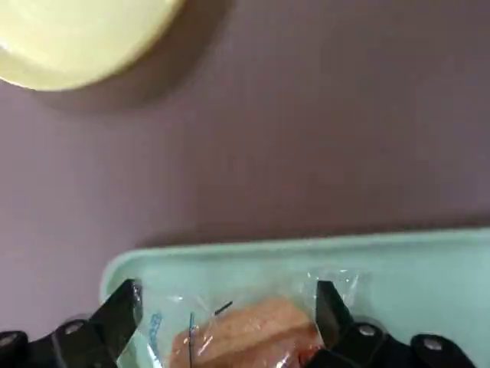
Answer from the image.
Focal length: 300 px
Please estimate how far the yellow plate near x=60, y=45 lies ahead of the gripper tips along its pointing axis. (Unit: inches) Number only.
1.6

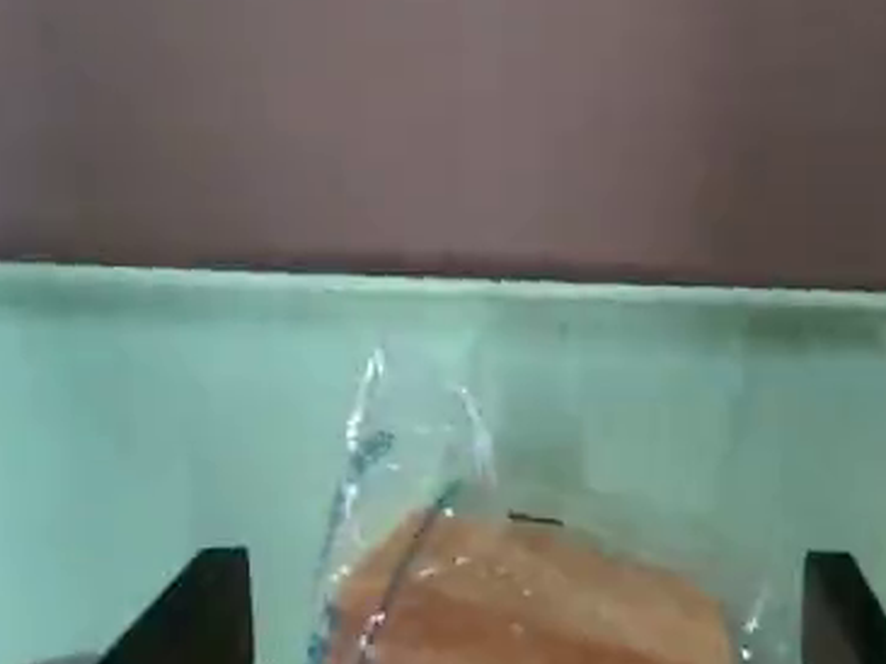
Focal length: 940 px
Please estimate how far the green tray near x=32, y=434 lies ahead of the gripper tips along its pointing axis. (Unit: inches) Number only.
2.6

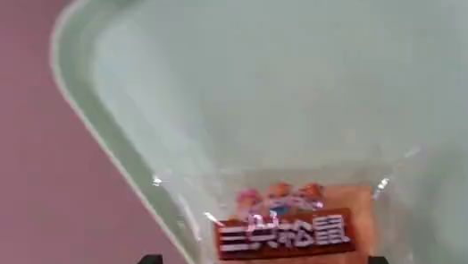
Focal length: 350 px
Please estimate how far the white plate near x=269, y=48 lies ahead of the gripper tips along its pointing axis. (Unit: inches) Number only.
1.3

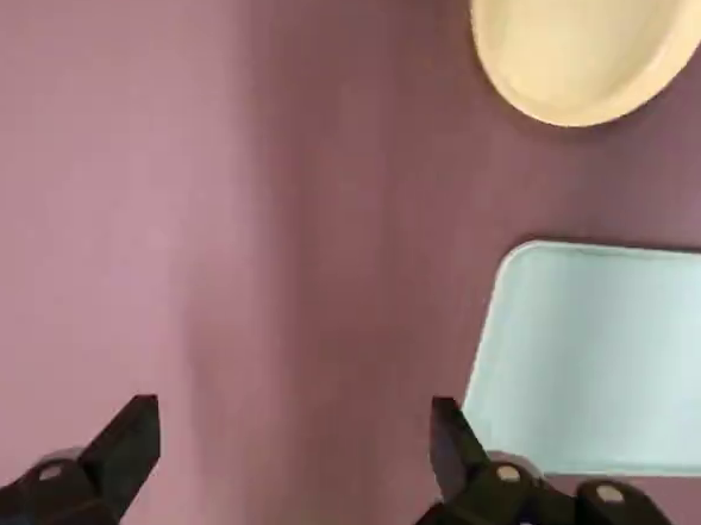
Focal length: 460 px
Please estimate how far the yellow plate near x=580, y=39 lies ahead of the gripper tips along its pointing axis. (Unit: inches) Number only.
9.2

